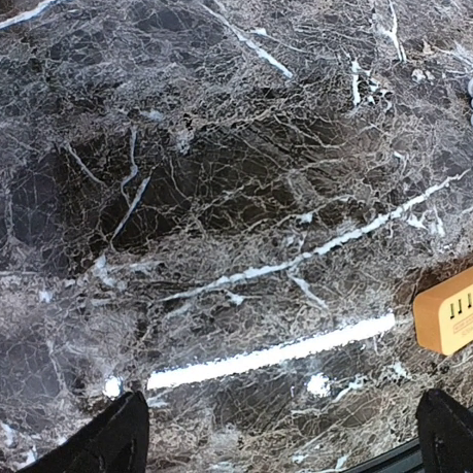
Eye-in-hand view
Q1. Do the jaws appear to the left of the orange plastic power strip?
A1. yes

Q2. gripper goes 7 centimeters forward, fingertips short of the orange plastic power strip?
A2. yes

